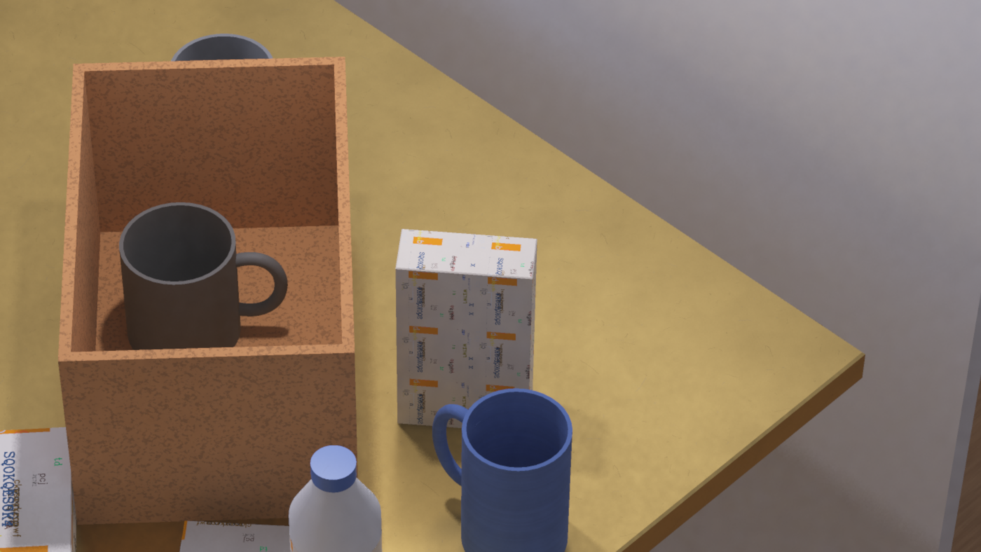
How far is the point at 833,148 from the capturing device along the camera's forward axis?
2.641m

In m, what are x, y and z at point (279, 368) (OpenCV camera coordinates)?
(-0.143, 0.063, 2.294)

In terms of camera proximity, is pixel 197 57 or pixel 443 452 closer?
pixel 443 452

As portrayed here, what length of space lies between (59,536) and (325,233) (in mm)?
380

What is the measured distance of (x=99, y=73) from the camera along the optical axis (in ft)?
8.152

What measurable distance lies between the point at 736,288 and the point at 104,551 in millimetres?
529

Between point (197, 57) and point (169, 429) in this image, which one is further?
point (197, 57)

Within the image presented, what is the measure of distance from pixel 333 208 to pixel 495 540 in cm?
36.6

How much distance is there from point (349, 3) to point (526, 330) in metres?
0.727

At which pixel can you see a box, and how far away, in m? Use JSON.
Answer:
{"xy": [462, 320], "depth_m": 2.385}

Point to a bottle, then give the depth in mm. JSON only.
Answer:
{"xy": [335, 508], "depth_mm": 2224}

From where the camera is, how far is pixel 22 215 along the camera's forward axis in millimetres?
2617

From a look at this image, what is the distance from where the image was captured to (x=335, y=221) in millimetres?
2606

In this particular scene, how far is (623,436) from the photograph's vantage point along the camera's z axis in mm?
2464

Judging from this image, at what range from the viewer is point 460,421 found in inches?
92.42

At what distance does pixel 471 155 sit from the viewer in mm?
2671

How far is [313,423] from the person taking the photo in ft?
7.662

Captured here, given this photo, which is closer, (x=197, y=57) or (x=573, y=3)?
(x=197, y=57)

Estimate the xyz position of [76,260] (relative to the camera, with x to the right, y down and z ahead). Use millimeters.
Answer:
(-289, -11, 2352)
